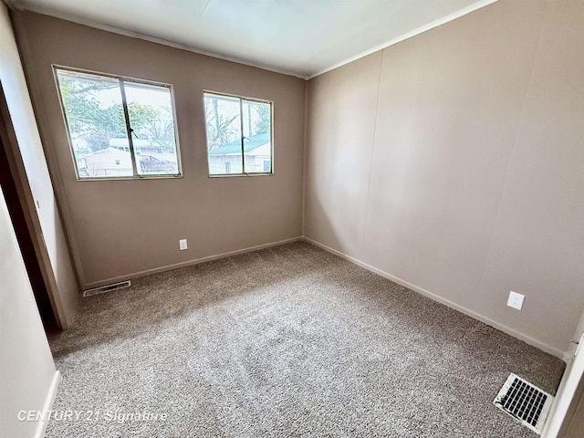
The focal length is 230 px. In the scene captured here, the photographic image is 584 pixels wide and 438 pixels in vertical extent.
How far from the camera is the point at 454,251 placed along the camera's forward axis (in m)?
2.03

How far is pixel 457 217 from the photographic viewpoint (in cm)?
198

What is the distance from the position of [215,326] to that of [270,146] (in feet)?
7.60

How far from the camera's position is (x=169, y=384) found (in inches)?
53.6

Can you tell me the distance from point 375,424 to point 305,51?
309cm

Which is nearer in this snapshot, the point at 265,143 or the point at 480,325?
the point at 480,325

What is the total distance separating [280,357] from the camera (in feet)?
5.12

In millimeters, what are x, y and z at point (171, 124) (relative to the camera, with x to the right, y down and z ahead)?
(-1278, -999, 2463)

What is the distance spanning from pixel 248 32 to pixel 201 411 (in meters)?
2.80

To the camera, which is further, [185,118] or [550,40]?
[185,118]

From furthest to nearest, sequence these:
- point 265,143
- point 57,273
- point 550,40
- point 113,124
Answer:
point 265,143, point 113,124, point 57,273, point 550,40

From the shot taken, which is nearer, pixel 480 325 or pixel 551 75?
pixel 551 75

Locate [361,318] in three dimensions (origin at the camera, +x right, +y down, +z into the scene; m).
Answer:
(0.59, 0.83, 1.96)

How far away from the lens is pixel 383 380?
55.0 inches

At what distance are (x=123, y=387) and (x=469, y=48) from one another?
3.25 m

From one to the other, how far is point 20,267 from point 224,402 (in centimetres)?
127

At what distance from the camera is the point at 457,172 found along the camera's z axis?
194 centimetres

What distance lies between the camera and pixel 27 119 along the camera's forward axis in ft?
5.58

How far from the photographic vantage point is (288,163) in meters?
3.39

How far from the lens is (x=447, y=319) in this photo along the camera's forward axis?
1942mm

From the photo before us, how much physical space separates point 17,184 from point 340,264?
2921mm

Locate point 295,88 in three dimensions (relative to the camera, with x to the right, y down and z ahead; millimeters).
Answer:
(44, -1790, 3207)

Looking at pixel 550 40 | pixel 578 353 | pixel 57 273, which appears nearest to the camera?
pixel 578 353
